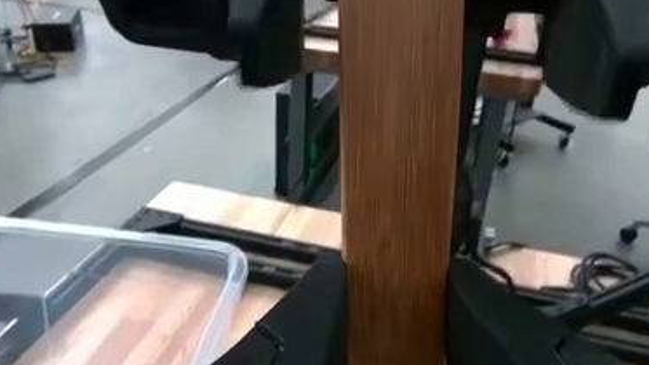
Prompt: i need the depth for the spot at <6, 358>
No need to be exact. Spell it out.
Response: Two feet.

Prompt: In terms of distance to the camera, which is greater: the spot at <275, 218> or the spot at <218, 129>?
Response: The spot at <218, 129>.

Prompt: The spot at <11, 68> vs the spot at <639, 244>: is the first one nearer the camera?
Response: No.

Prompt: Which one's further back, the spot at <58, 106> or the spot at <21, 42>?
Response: The spot at <21, 42>.

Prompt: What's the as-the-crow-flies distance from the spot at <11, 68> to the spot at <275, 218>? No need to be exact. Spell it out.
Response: Eleven feet.

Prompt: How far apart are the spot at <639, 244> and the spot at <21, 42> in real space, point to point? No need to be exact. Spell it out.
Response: Thirteen feet.

